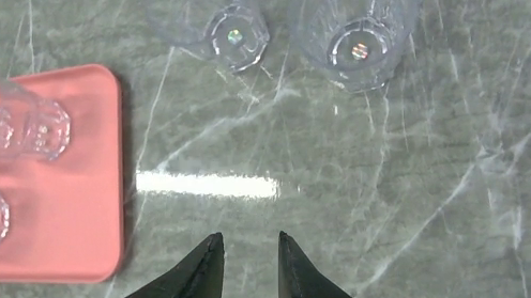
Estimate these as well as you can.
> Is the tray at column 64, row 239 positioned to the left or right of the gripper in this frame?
I'd say left.
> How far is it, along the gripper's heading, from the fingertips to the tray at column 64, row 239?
Looks like 0.159m.
